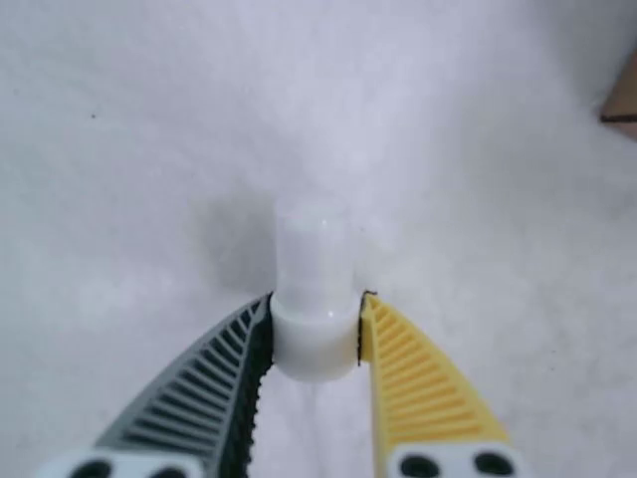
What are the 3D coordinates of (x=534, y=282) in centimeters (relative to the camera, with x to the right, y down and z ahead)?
(6.5, 1.3, 13.6)

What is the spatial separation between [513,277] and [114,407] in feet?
0.41

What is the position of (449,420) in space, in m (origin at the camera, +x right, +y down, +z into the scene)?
(0.024, 0.034, 0.084)

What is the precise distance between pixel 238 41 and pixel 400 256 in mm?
74

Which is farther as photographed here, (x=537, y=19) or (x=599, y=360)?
(x=599, y=360)

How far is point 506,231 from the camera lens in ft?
0.43

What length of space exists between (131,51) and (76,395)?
3.88 inches

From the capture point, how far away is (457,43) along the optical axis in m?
0.12

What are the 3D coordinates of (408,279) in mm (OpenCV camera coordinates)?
(26, 11, 133)

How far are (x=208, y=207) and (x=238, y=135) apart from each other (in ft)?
0.07

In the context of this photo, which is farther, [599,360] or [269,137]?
[599,360]

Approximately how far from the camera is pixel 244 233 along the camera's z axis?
12.7 cm

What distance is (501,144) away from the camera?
0.418 ft

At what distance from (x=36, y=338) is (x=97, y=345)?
0.055 ft

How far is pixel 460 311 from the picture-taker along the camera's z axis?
136 mm

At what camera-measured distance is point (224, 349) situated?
10.1 centimetres

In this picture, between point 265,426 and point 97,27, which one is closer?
point 97,27

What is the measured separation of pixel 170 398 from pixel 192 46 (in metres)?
0.09

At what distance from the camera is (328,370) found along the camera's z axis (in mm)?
114

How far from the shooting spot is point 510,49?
0.12 metres

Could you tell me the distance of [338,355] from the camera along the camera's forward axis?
11.4 centimetres
